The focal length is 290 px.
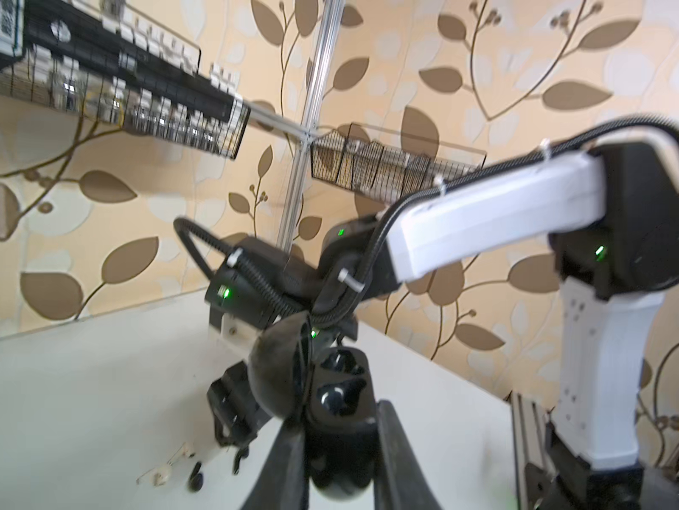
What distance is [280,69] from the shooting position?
2.350 ft

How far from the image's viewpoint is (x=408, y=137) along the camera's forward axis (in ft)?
2.367

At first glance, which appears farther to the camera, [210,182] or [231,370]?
[210,182]

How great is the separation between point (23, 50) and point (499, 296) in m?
0.821

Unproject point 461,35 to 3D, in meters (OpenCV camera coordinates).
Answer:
(0.278, -0.470, 0.645)

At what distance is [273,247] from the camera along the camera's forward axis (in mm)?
275

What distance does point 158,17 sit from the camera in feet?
1.552

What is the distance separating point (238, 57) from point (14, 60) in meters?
0.427

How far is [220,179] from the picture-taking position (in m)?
0.677

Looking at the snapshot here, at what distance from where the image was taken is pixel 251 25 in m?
0.614

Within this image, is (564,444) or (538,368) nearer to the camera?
(564,444)

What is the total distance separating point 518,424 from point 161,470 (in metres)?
0.608

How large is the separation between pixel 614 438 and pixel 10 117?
2.618 feet

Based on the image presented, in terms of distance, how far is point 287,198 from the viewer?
896 millimetres

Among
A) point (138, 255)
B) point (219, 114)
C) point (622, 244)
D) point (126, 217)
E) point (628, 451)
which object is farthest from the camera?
point (138, 255)

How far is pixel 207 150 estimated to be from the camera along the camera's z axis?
1.463 ft

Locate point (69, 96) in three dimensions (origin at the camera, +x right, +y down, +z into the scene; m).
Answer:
(-0.285, -0.156, 0.302)

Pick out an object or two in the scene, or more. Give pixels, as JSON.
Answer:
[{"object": "open charging case", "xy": [335, 375]}]
